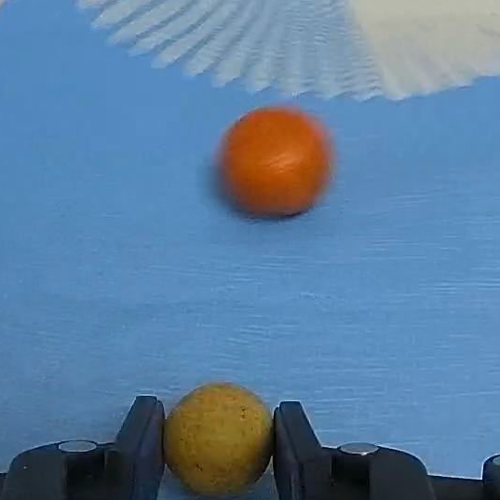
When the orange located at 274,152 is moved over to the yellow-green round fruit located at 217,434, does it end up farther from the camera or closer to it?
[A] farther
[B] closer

B

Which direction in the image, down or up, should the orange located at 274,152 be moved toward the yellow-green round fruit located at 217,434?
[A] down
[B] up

A

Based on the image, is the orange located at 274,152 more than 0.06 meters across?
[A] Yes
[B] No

B

